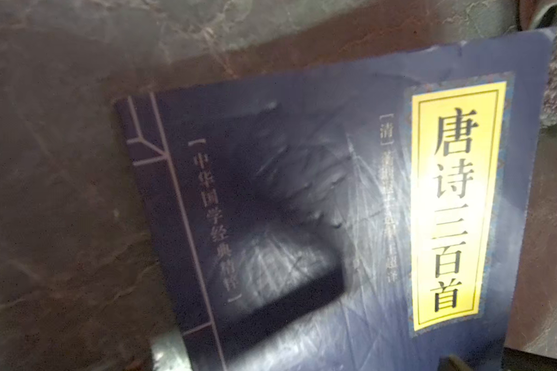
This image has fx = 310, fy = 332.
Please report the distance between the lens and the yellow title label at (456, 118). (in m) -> 0.104 m.
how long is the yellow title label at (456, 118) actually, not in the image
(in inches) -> 3.5 in.
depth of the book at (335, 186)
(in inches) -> 4.0 in.
